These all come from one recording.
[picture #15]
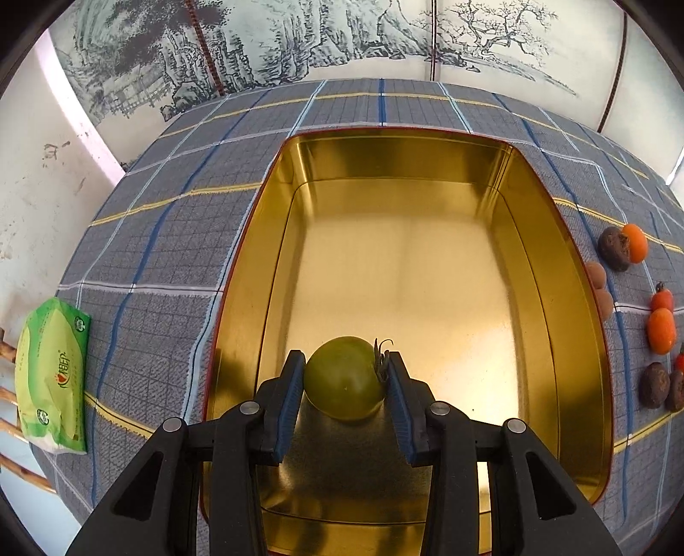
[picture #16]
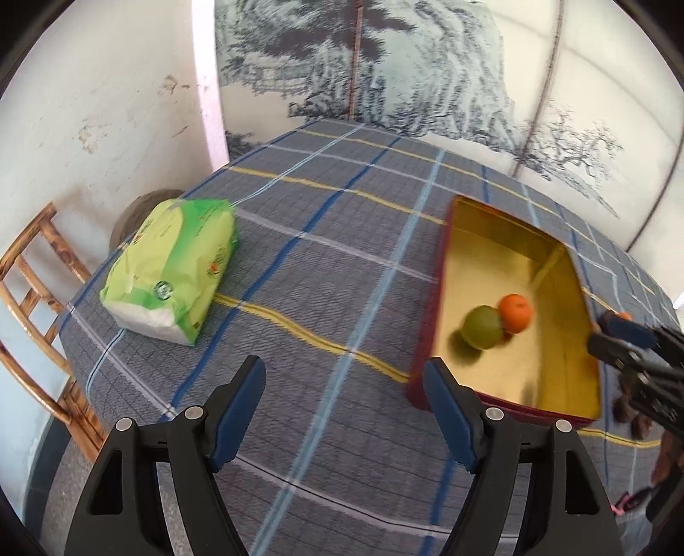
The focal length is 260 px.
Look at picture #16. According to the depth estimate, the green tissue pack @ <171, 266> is 17.2cm from the camera.
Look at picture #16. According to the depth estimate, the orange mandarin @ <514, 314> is 20.3cm from the camera.
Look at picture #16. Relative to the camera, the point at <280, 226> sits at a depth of 28.7cm.
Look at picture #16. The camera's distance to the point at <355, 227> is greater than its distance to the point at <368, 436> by 13.7cm.
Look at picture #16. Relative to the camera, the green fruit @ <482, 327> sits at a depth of 18.5cm.
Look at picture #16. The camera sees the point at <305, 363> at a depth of 19.0cm.
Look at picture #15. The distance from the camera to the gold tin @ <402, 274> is 15.8cm.
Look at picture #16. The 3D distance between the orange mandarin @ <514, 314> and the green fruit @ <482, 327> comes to 5.1cm.
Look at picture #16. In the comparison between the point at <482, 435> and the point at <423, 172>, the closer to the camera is the point at <482, 435>.
